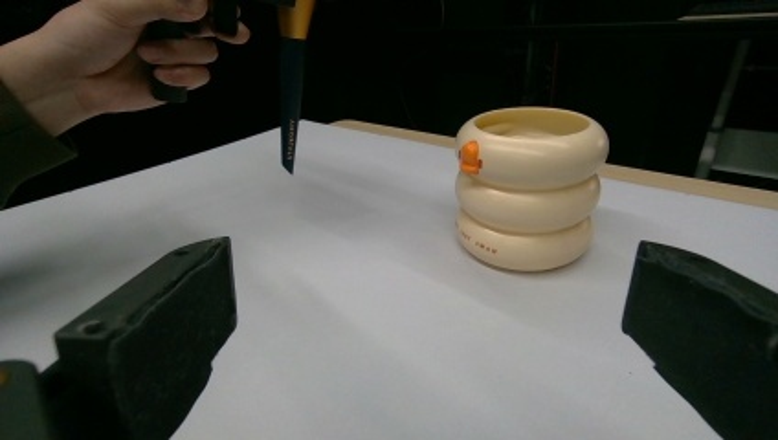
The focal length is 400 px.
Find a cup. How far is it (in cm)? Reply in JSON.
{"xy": [531, 149], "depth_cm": 24.4}
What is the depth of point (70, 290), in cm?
32.8
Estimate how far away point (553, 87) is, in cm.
153.2
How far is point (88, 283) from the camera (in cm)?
33.5
